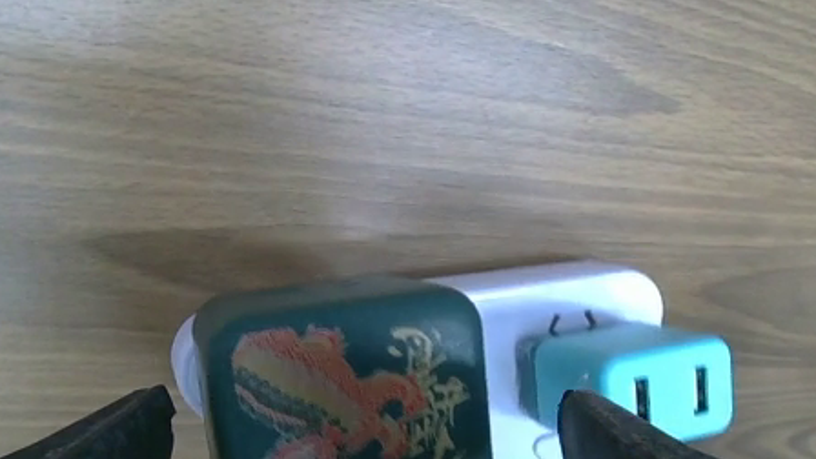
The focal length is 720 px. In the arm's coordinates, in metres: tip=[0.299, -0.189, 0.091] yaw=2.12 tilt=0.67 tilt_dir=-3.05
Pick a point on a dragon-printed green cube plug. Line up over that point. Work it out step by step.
Dragon-printed green cube plug: at (345, 397)
Going straight down, the gripper lands at: (365, 404)
Offset right in the picture ≈ -0.006 m
Offset up in the picture ≈ 0.005 m
Picture right, in the arm's axes = (cos(yaw), sin(yaw)) = (cos(2.12), sin(2.12)) = (-0.522, 0.853)
Picture up, in the arm's axes = (-sin(yaw), cos(yaw)) = (-0.853, -0.522)
Move = offset right * picture right + offset up * picture up = -0.006 * (-0.522, 0.853) + 0.005 * (-0.853, -0.522) = (-0.001, -0.008) m
Goal = tip + move = (0.299, -0.189) + (-0.001, -0.008) = (0.298, -0.197) m
Distance to move = sqrt((-0.001)^2 + (-0.008)^2) = 0.008 m
Lined up already (within 0.02 m)? 0.008 < 0.02, so yes
